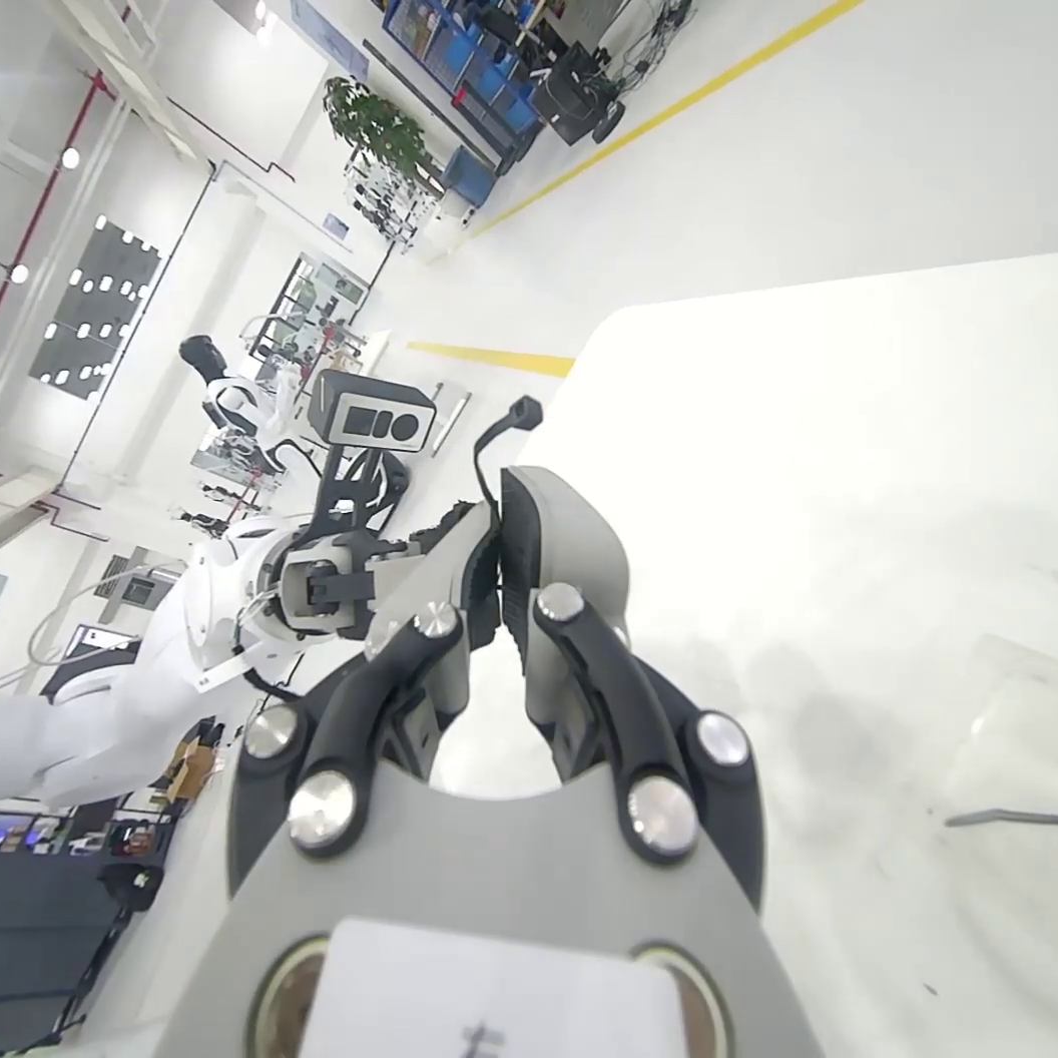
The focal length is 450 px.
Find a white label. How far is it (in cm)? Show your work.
Location: (398, 990)
Opposite edges: (318, 988), (676, 988)
Apparent size = 676 - 318 = 358 px
True size ~ 3.6 cm
Depth = focal length * true size / apparent size = 450 * 3.6 / 358 = 4.5 cm
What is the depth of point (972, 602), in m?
0.225
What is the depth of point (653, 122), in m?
2.474
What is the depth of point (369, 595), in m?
0.183
